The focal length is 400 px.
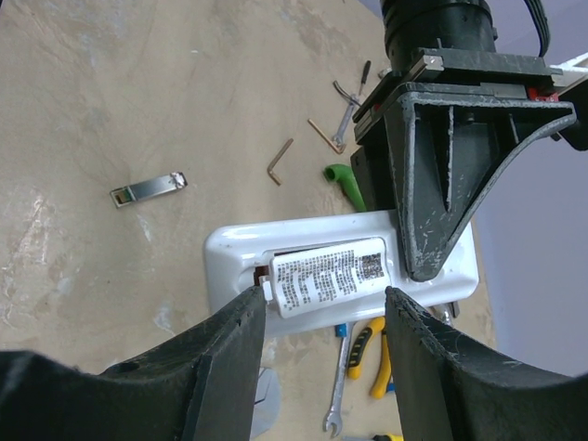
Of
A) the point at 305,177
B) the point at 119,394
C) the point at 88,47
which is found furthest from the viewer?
the point at 305,177

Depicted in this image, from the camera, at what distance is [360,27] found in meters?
0.65

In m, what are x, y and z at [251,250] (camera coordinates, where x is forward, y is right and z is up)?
(0.163, -0.017, -0.012)

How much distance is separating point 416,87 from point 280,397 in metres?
0.29

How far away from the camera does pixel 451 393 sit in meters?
0.07

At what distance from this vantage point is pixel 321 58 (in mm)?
551

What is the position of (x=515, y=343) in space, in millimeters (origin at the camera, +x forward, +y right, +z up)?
(645, 374, -208)

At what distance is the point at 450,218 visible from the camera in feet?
0.59

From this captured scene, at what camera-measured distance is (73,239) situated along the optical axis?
0.29 m

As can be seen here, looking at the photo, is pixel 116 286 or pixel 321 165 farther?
pixel 321 165

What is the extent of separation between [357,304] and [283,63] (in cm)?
39.4

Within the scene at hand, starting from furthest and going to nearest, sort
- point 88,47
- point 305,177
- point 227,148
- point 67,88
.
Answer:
point 305,177, point 227,148, point 88,47, point 67,88

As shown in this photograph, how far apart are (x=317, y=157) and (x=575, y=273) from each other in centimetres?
46.2

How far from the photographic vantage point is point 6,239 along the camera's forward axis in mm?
266

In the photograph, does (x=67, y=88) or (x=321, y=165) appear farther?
(x=321, y=165)

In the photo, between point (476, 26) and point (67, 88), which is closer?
point (476, 26)

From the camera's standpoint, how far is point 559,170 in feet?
2.14

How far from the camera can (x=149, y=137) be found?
1.147 ft

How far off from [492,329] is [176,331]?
0.54 meters

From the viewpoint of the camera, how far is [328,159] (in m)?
0.49

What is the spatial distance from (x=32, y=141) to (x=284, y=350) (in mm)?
256

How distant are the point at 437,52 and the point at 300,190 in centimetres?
28.1

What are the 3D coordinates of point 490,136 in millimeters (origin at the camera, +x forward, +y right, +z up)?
(191, 97, 42)
